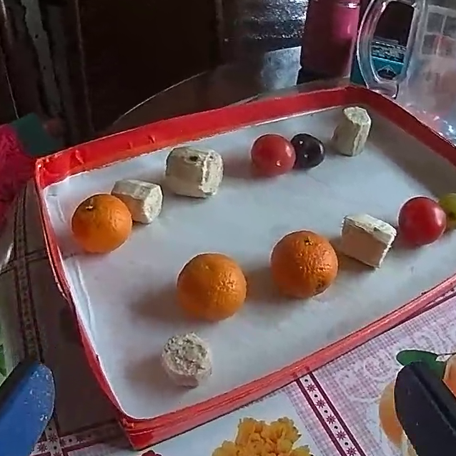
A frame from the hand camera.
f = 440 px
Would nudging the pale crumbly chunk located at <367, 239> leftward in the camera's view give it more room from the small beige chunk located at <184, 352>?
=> no
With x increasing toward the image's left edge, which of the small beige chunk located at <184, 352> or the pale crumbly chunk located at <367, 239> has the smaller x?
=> the pale crumbly chunk
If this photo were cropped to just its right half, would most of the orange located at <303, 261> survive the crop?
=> yes
